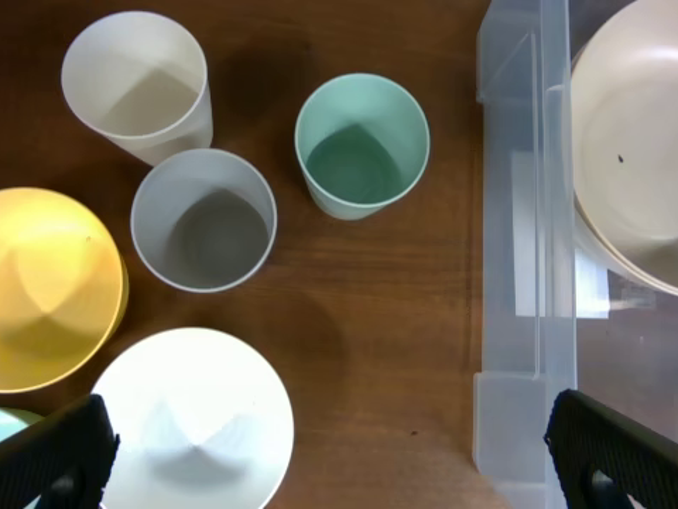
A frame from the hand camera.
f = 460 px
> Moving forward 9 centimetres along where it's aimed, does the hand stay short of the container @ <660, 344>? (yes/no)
yes
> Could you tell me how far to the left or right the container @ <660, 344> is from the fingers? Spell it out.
twenty-four centimetres to the right
